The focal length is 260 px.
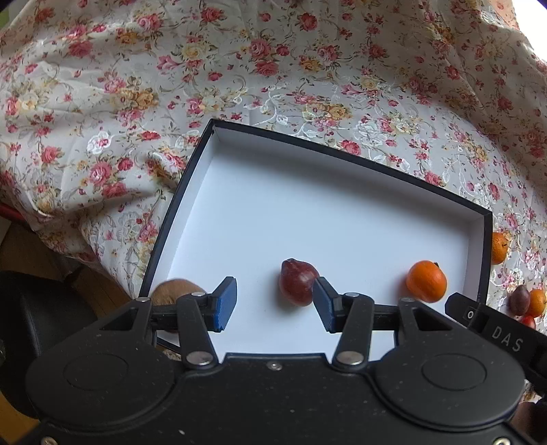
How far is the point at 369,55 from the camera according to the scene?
0.977ft

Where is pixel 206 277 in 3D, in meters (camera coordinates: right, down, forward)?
(-0.067, 0.052, 0.235)

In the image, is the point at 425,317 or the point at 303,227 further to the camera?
the point at 303,227

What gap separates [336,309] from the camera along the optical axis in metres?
0.10

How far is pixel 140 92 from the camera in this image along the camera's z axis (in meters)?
0.25

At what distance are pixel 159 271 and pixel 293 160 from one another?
17.2 centimetres

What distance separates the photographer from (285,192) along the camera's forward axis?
0.26 metres

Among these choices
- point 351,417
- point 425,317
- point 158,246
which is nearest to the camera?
point 351,417

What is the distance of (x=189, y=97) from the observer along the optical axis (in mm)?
287

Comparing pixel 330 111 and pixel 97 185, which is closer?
pixel 97 185

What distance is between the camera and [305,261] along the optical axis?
24.0 cm

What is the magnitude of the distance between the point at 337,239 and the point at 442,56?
0.31 meters

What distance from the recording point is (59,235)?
265 mm

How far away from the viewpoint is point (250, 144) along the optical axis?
25.7 centimetres

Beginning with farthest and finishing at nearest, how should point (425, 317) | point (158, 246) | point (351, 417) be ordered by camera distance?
1. point (158, 246)
2. point (425, 317)
3. point (351, 417)

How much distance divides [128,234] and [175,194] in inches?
3.57

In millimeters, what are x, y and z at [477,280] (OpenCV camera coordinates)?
(221, 63, 210)

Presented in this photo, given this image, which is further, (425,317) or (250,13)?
(250,13)

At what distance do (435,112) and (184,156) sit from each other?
0.36m

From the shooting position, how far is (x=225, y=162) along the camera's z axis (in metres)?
0.27

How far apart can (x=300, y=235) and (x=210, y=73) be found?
23.5 cm

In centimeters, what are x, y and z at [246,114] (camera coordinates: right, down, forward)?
(-3.7, -13.3, 29.3)
